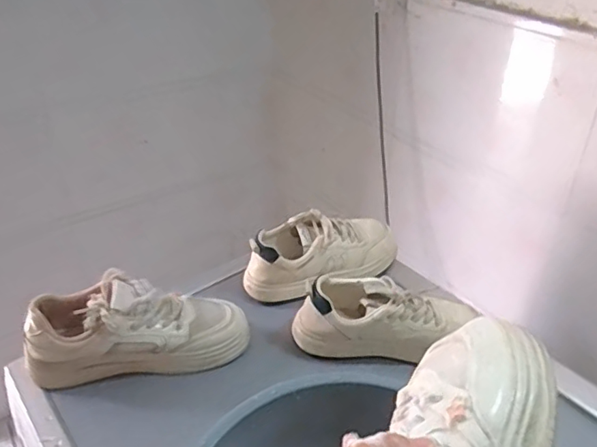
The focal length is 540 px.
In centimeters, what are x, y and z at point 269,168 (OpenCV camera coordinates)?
(-8.9, -17.4, 172.1)

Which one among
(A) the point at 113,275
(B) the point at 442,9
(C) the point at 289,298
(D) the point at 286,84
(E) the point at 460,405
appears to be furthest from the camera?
(D) the point at 286,84

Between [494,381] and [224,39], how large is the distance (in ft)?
4.553

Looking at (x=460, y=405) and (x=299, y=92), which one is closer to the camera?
(x=460, y=405)

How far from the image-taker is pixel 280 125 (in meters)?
1.683

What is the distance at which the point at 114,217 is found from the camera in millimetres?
1584

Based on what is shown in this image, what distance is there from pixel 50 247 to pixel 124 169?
0.301 m

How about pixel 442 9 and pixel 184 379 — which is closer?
pixel 184 379

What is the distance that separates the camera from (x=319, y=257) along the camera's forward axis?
0.772 metres

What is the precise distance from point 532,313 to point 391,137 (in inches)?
19.38

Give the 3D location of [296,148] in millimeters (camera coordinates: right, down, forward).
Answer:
(-5, -237, 1724)

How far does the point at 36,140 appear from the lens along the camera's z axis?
144.0 cm

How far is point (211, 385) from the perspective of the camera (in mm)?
659

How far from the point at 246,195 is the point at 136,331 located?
1125 mm

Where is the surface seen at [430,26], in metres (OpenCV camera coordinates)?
(0.261, -0.392, 1.060)

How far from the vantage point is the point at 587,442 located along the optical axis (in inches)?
25.06

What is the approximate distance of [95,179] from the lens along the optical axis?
4.959ft

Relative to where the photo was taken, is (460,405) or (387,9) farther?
(387,9)

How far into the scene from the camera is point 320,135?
1721 mm

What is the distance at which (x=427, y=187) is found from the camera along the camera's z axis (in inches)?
48.60

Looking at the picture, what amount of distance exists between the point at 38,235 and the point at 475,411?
146.9cm

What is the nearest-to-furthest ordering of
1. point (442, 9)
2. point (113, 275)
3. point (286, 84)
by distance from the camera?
point (113, 275) → point (442, 9) → point (286, 84)

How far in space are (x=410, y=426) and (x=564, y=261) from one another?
0.763m
